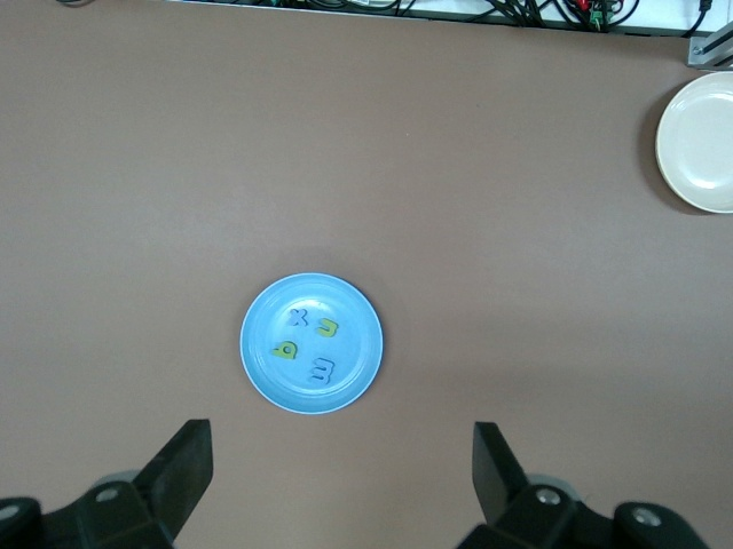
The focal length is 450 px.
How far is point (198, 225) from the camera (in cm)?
64.0
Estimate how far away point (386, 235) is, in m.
0.645
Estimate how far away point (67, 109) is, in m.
0.633
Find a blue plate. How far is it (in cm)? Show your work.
Pixel: (312, 331)
Endpoints: (241, 343), (381, 343)
Apparent span = 381 - 241 = 140 px
Actual span ≈ 19.8 cm
Distance = focal length · actual span / apparent span = 450 · 19.8 / 140 = 63.6 cm
